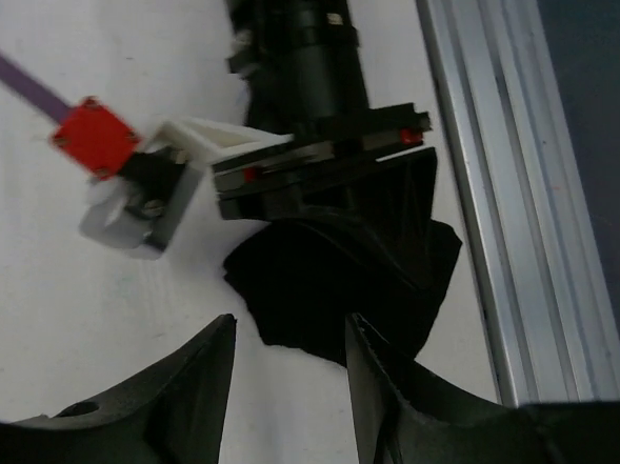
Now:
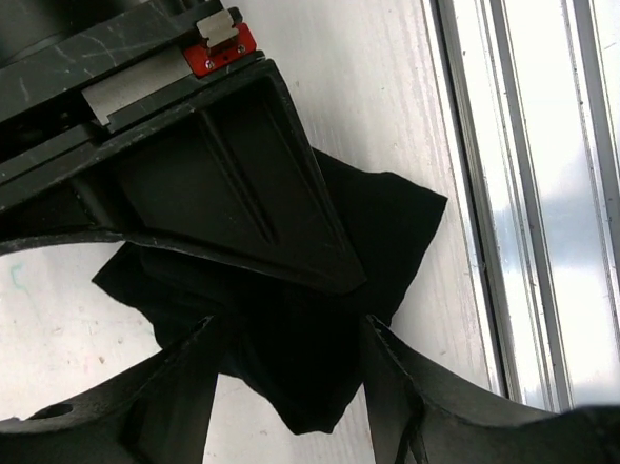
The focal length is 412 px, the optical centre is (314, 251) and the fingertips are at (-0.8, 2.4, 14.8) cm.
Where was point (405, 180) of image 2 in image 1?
[451, 229]
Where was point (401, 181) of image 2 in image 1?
[449, 229]
